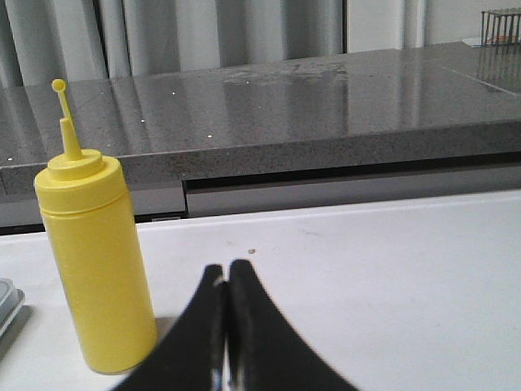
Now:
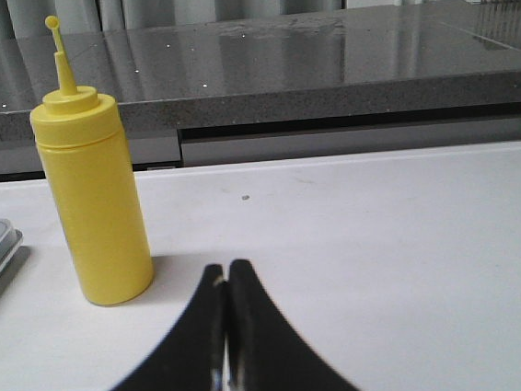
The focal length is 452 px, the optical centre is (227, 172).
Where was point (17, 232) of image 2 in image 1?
[19, 291]
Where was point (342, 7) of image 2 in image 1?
[344, 52]
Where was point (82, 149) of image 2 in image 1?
[86, 215]
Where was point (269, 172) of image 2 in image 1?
[275, 223]
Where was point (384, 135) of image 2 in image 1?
[391, 184]
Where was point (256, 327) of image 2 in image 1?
on the gripper
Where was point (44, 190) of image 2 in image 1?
[47, 245]
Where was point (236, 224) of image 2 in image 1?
hidden
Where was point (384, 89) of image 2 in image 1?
[389, 139]
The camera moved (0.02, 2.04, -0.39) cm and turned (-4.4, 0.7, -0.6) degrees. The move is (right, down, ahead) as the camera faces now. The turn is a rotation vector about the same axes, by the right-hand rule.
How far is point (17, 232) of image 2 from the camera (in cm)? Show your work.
Same point in image 1: (19, 291)
Lens distortion: small
Corrected for the turn = (19, 291) rotated by (4.4, -0.7, 0.6) degrees = (15, 253)
Parallax in y = 253 - 232 = 21 px
Pixels from centre = 253 - 172 = 81 px
Depth = (focal length · move down - pixels from centre · move ahead) / parallax = (452 · 2.04 - 81 · (-0.39)) / 21 = (922.08 - (-31.59)) / 21 = 953.67 / 21 = 45.4 cm
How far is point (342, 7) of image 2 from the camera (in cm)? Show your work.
Same point in image 1: (344, 52)
Lens distortion: small
Corrected for the turn = (344, 52) rotated by (4.4, -0.7, 0.6) degrees = (342, 16)
Parallax in y = 16 - 7 = 9 px, too small to triangulate
Estimated depth ≈ 107.5 cm
